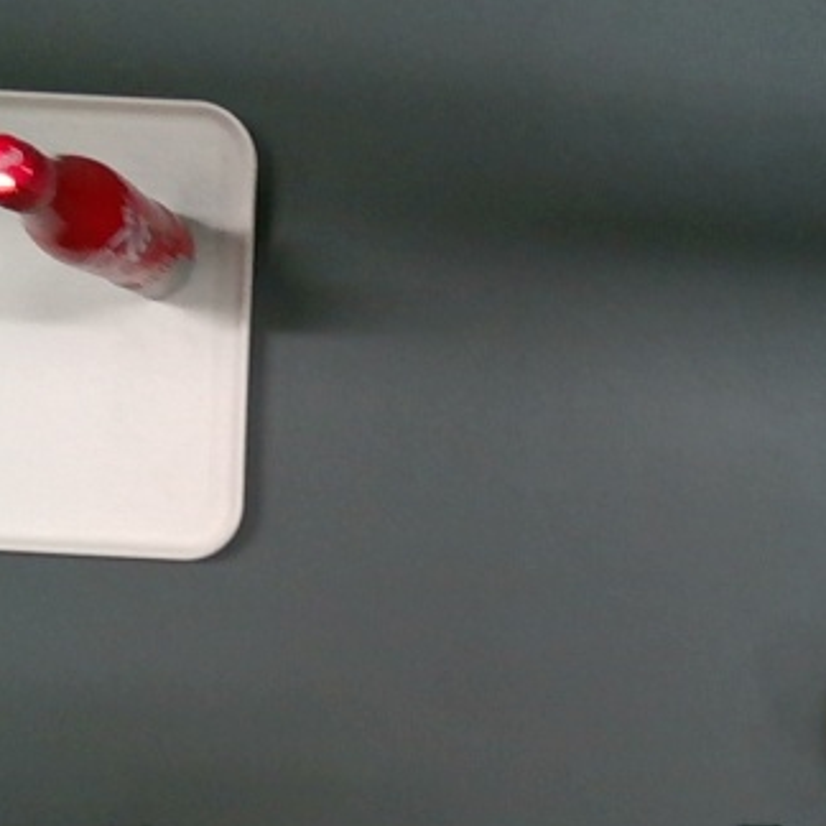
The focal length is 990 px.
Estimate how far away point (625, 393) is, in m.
0.591
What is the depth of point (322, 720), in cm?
59.7
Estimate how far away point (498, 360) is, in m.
0.588
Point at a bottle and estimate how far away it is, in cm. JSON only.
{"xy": [85, 215], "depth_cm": 44.3}
